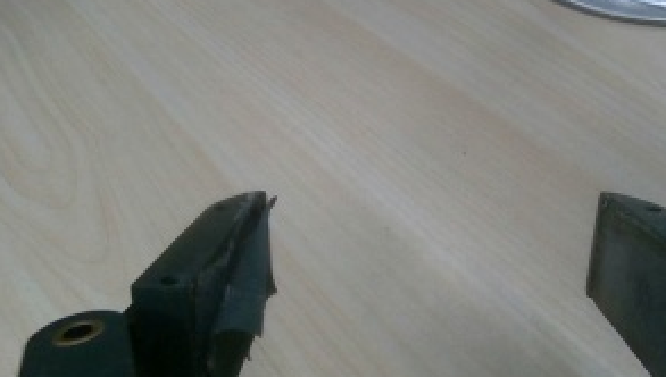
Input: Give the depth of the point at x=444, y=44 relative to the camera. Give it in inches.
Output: Roughly 7.2 inches.
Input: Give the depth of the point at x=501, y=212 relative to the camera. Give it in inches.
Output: Roughly 5.6 inches.
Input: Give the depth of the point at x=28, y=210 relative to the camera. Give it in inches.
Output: Roughly 7.4 inches.
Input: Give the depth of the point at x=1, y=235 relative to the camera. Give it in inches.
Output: Roughly 7.2 inches.
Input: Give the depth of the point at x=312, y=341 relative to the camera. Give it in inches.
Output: Roughly 5.4 inches.
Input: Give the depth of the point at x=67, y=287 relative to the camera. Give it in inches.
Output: Roughly 6.5 inches.
